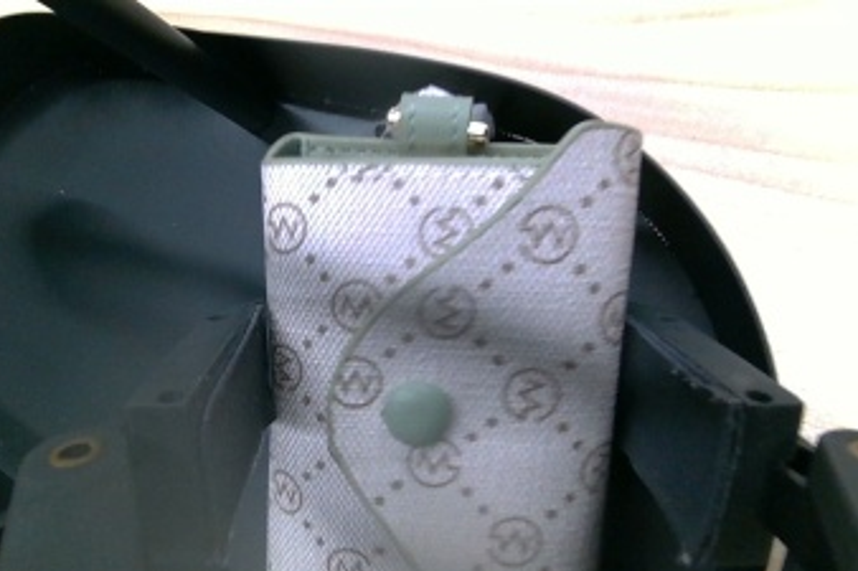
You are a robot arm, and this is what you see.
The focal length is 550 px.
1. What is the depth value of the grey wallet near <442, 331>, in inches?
That's 3.1 in.
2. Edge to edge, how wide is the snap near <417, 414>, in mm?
I'd put it at 10 mm.
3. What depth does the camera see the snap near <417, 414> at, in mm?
I'd estimate 82 mm.
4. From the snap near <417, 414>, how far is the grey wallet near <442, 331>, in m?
Around 0.013 m, point to point.
